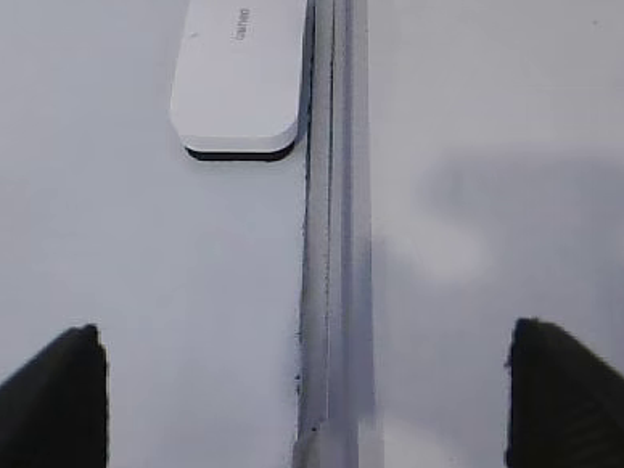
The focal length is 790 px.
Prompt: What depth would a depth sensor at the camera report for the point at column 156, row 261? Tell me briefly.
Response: Close to 0.349 m.

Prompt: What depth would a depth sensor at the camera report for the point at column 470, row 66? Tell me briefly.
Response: Close to 0.413 m.

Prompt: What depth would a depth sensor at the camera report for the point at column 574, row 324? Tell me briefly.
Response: Close to 0.329 m.

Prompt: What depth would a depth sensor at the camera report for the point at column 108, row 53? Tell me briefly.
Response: Close to 0.425 m.

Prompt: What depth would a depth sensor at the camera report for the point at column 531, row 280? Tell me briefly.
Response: Close to 0.341 m.

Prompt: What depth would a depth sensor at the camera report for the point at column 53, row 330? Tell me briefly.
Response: Close to 0.331 m.

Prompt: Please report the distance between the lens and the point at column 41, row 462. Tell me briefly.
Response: It's about 0.091 m away.

